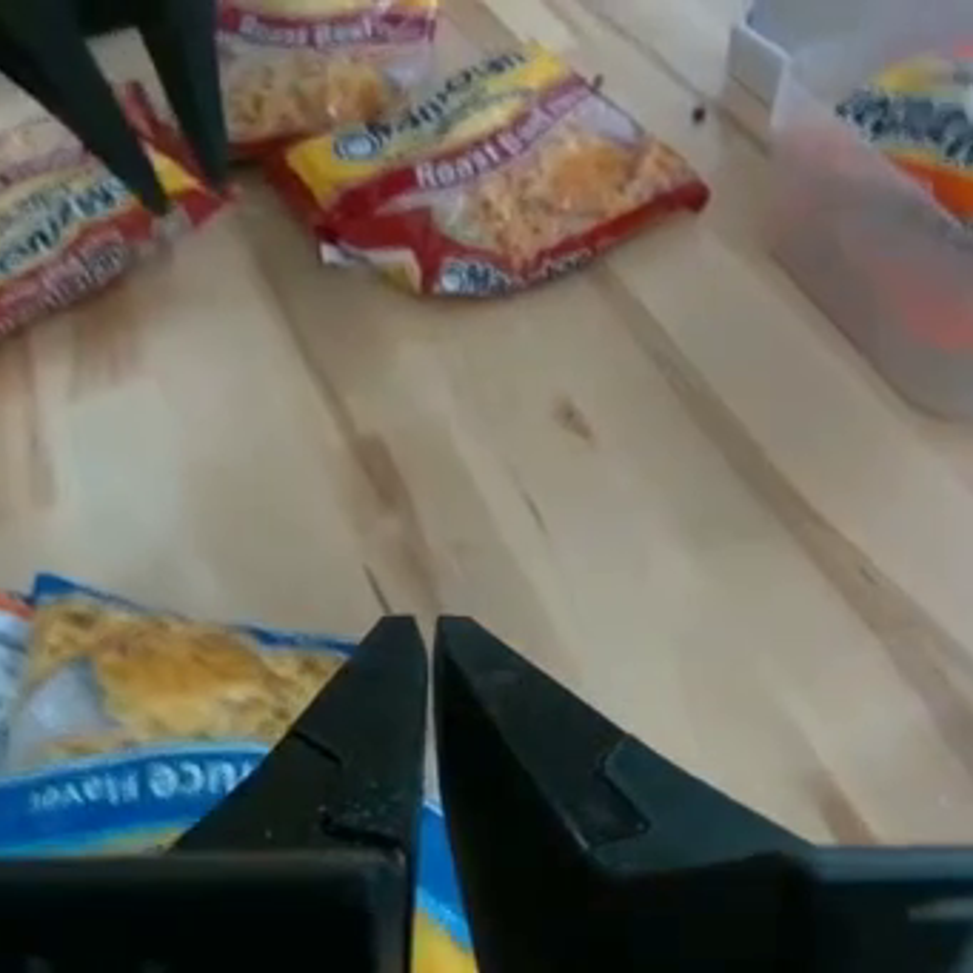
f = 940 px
I'm about to grab the packet seen at (469, 195). How wide is it? Answer in inches. Tell me briefly.
Answer:
Close to 5.1in.
How far is the packet seen at (469, 195) from me, looking through this camera? Answer in inches. Tell me briefly.
Answer:
Depth: 13.7in.
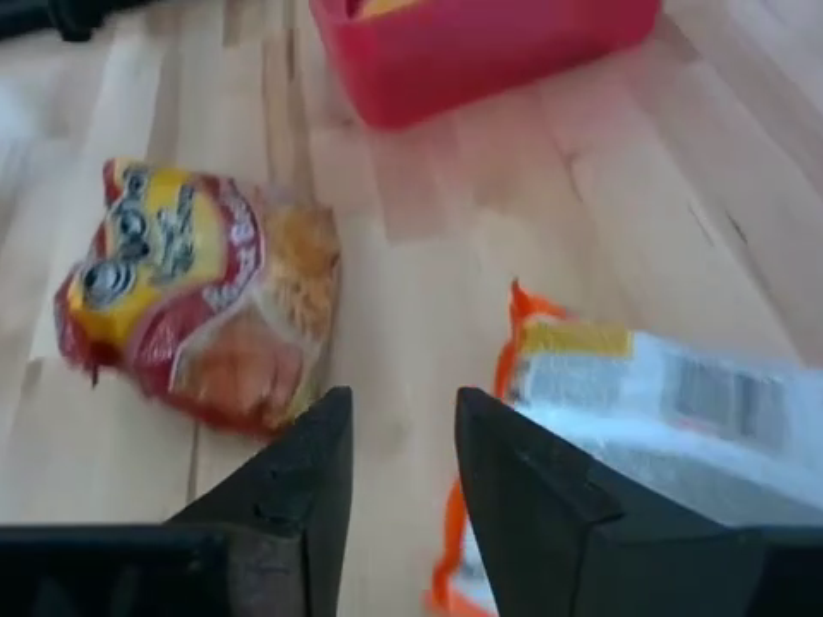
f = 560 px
How far is the packet seen at (196, 300) from me, looking through this camera? Answer in inches. Tell me briefly.
Answer:
Depth: 7.9in.
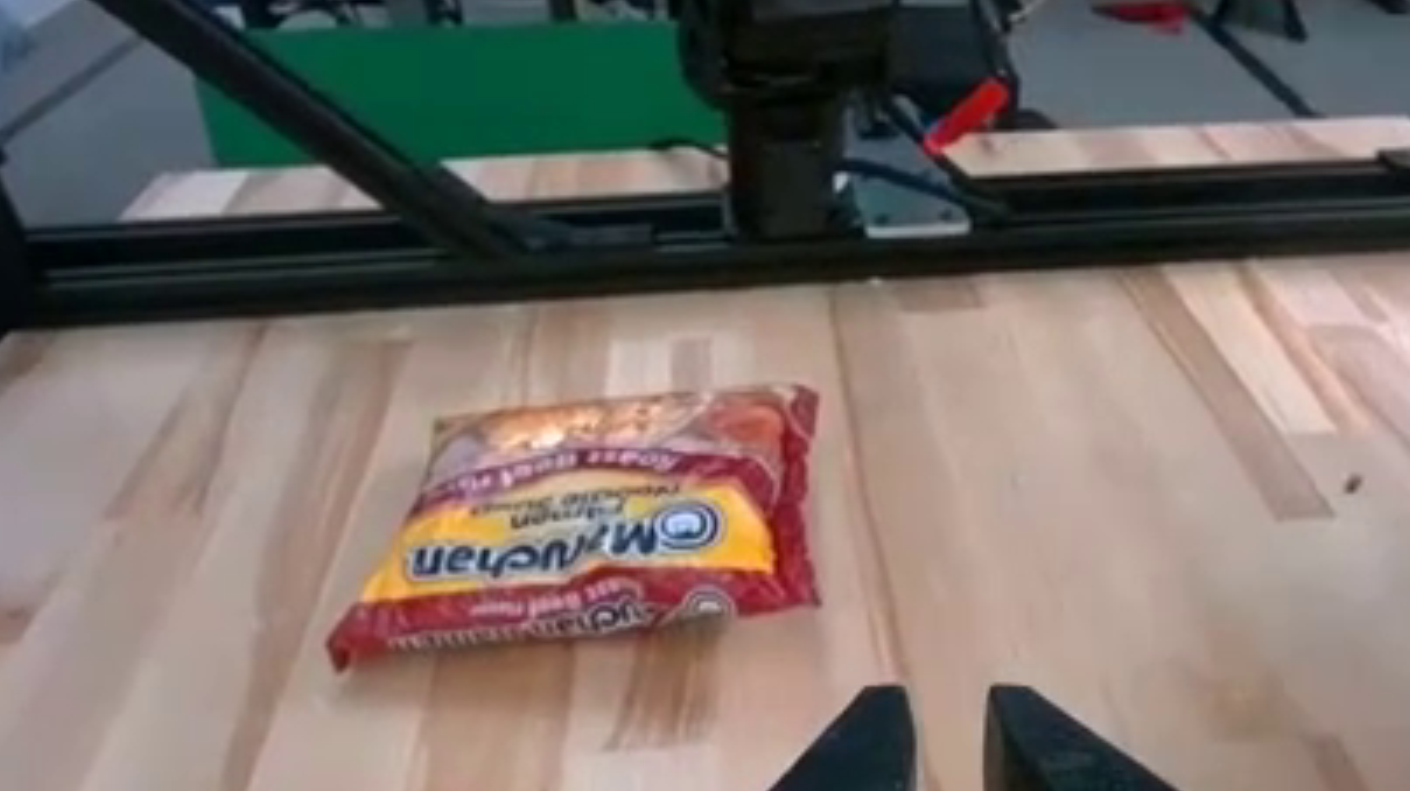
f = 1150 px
How far is the packet seen at (607, 519) from me, looking through this camera? Answer in inches. Tell me briefly.
Answer:
Depth: 13.8in.
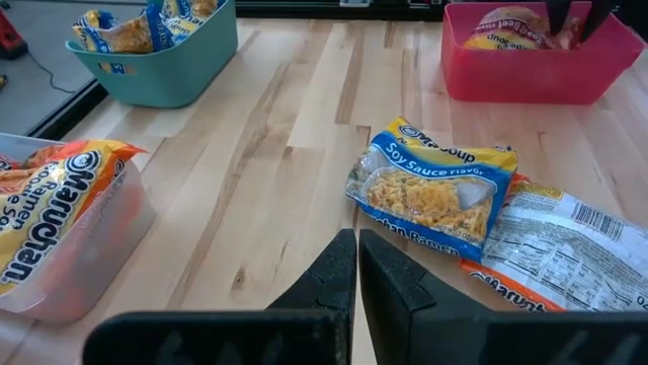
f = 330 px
How far is the teal bin from me, looking through this camera? Answer in inches. Tell me briefly.
Answer:
Depth: 14.5in.
